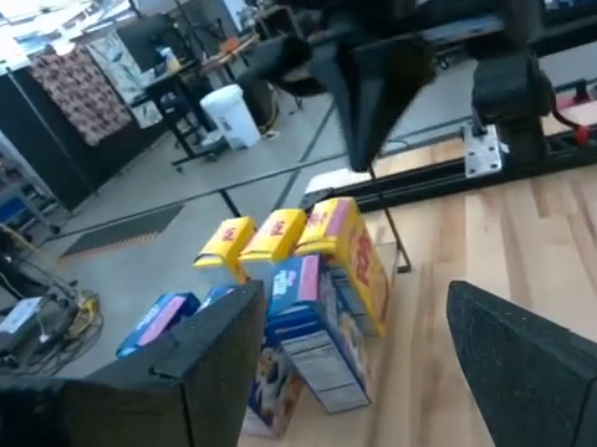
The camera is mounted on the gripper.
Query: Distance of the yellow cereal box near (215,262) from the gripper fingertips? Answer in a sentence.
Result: The distance from the fingertips to the yellow cereal box near (215,262) is 308 mm.
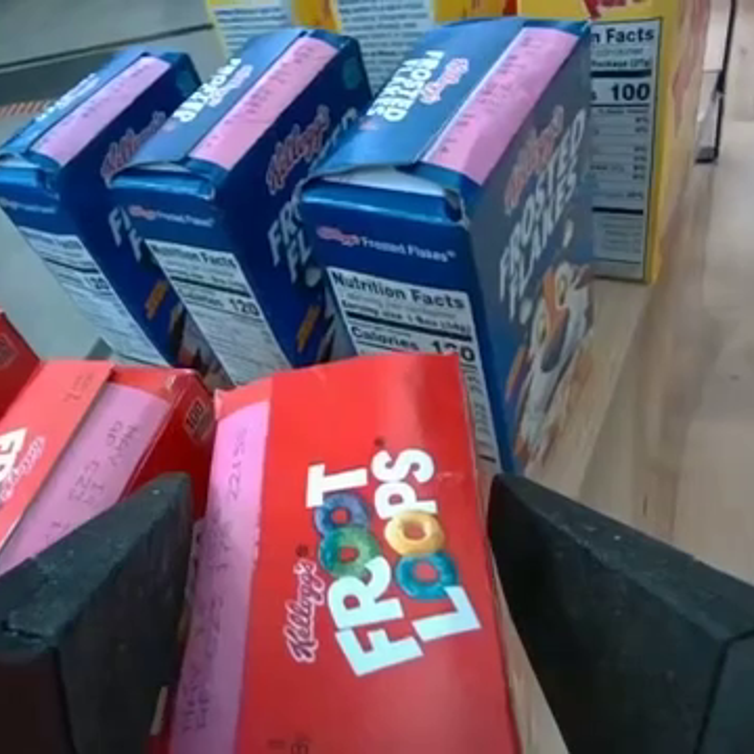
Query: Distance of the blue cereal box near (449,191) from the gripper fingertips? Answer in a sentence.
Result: The distance from the fingertips to the blue cereal box near (449,191) is 63 mm.
